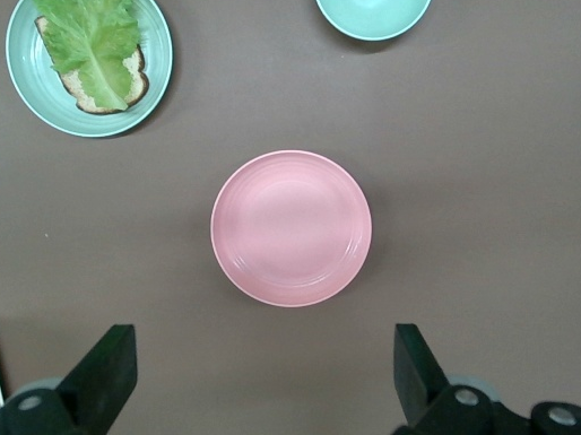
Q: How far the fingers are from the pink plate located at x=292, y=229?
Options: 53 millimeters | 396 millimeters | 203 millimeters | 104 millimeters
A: 396 millimeters
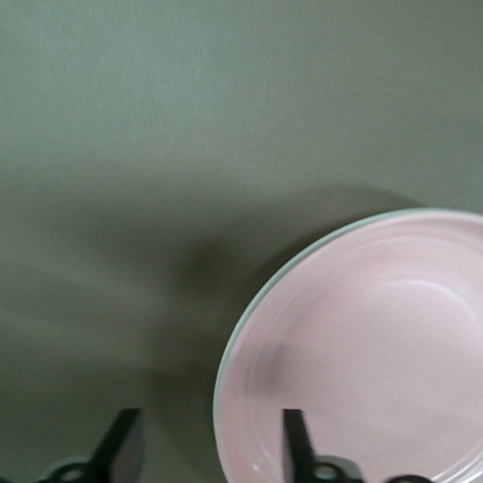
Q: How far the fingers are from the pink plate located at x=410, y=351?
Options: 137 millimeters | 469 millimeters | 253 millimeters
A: 137 millimeters
